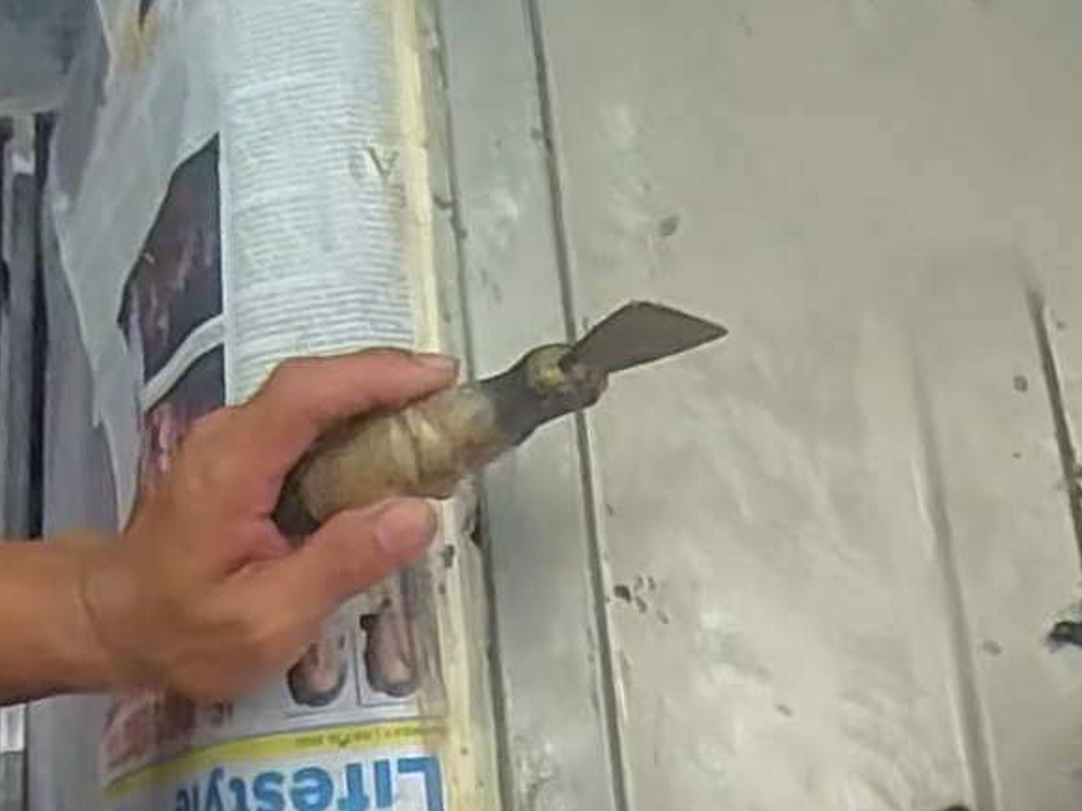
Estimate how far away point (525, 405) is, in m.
0.333
